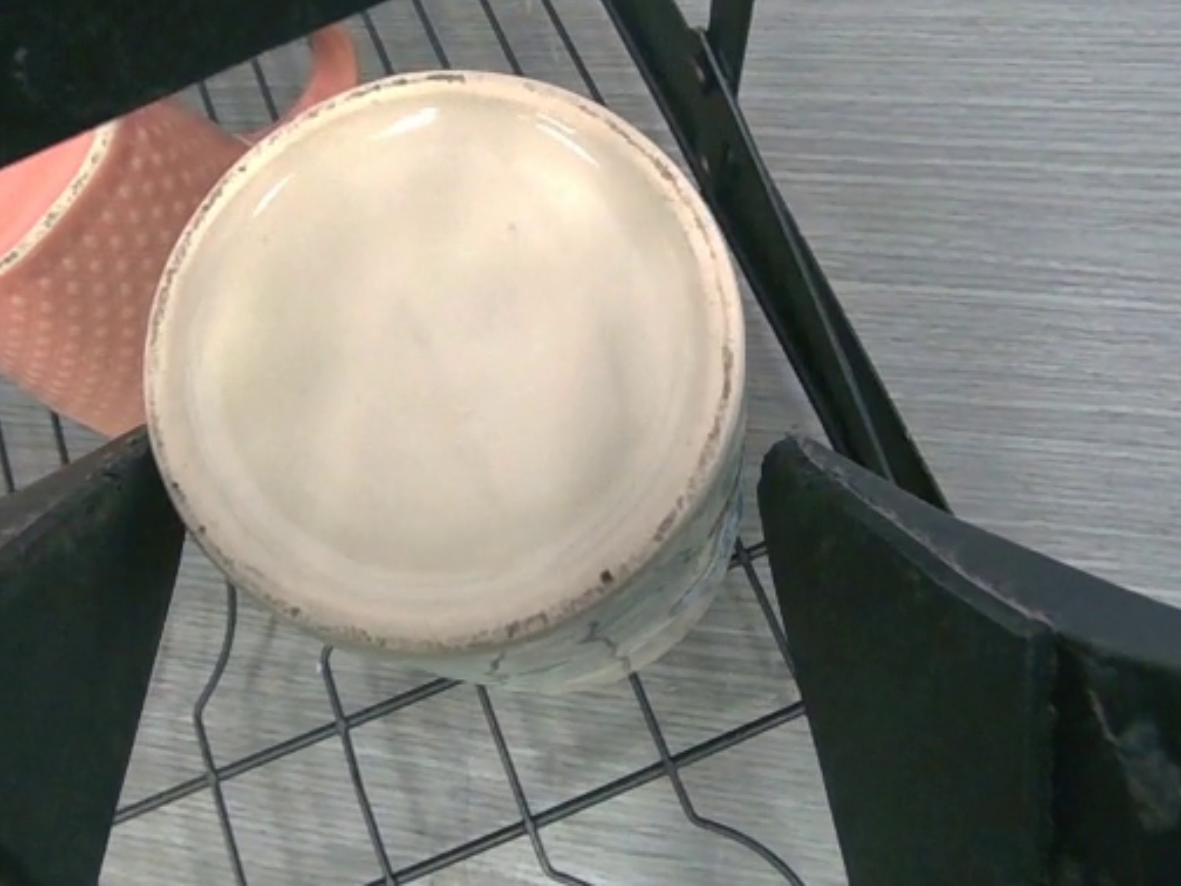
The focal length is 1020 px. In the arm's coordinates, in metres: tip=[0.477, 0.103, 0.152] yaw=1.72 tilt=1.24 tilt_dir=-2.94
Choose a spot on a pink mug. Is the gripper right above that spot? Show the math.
Pink mug: pixel (29, 251)
Going straight down, the gripper lands at: (468, 458)
Gap right in the picture ≈ -0.079 m
Gap up in the picture ≈ 0.040 m
Picture right, in the arm's axes = (cos(yaw), sin(yaw)) = (cos(1.72), sin(1.72)) = (-0.149, 0.989)
Picture up, in the arm's axes = (-sin(yaw), cos(yaw)) = (-0.989, -0.149)
Move = gap right · picture right + gap up · picture up = -0.079 · (-0.149, 0.989) + 0.040 · (-0.989, -0.149) = (-0.028, -0.084) m
Target = tip + move = (0.477, 0.103) + (-0.028, -0.084) = (0.449, 0.019) m
Length of the move = √((-0.028)² + (-0.084)²) = 0.089 m
Lined up (within 0.02 m)? 0.089 ≥ 0.02, so no
